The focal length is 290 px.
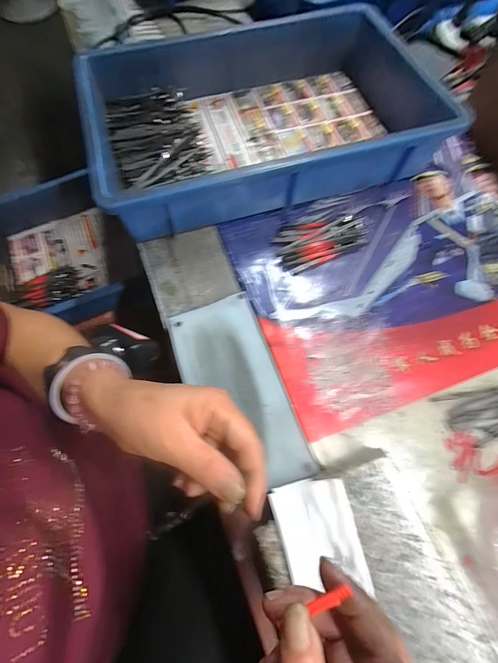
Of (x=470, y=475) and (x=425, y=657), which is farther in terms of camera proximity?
(x=470, y=475)

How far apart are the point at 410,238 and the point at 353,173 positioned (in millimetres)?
110

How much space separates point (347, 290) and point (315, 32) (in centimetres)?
43.7

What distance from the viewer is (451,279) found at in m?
0.350

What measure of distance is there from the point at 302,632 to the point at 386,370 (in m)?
0.232

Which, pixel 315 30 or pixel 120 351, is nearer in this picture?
pixel 120 351

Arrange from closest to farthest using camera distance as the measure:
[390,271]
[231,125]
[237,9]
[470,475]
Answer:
[470,475] → [390,271] → [231,125] → [237,9]

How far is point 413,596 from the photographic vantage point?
8.29 inches

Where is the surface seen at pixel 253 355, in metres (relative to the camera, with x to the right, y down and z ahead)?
(0.004, 0.026, 0.300)

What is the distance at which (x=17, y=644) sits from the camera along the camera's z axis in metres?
0.161

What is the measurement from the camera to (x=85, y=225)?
604mm

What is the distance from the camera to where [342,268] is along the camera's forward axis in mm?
355

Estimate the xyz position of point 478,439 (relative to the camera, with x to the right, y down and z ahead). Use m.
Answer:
(0.219, 0.104, 0.276)

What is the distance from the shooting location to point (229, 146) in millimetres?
431

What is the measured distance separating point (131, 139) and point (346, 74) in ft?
1.238

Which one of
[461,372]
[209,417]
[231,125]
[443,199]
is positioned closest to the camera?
[209,417]

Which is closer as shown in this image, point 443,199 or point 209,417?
point 209,417

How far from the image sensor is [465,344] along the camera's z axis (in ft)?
1.042

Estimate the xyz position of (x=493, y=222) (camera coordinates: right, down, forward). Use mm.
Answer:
(319, -141, 386)

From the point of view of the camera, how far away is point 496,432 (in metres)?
0.277

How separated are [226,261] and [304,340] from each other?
13.5cm

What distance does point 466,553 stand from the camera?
0.792ft

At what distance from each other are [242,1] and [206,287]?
0.717m
